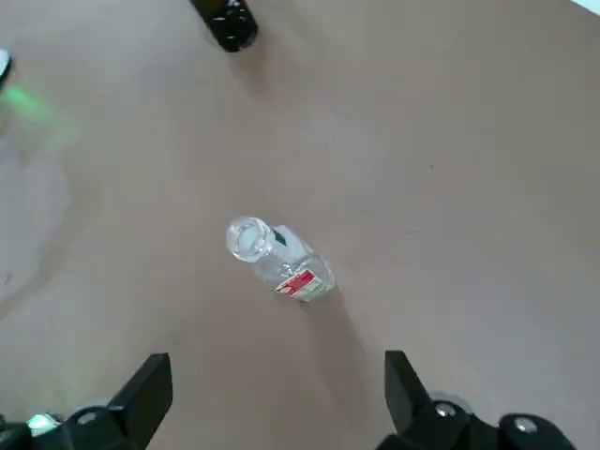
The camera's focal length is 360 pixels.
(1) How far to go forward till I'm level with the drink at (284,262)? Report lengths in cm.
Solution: 21.0cm forward.
